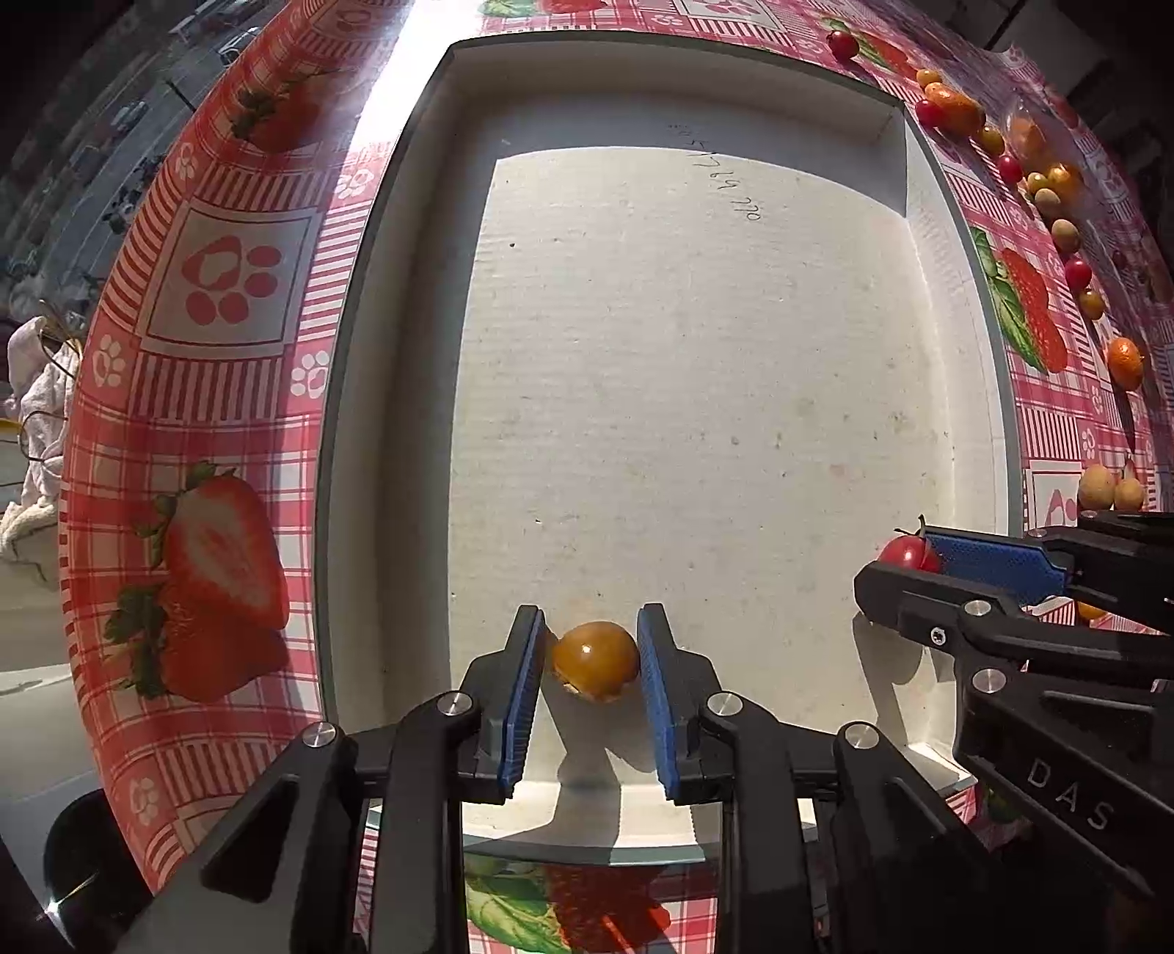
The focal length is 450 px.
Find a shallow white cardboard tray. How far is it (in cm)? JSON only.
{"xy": [412, 309], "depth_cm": 13.1}
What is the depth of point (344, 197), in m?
0.139
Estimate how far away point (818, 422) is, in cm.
13.0
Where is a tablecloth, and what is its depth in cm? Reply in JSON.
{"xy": [221, 353], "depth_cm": 12.3}
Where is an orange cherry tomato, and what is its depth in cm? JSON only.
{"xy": [596, 659], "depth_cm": 11.0}
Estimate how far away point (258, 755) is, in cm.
11.7
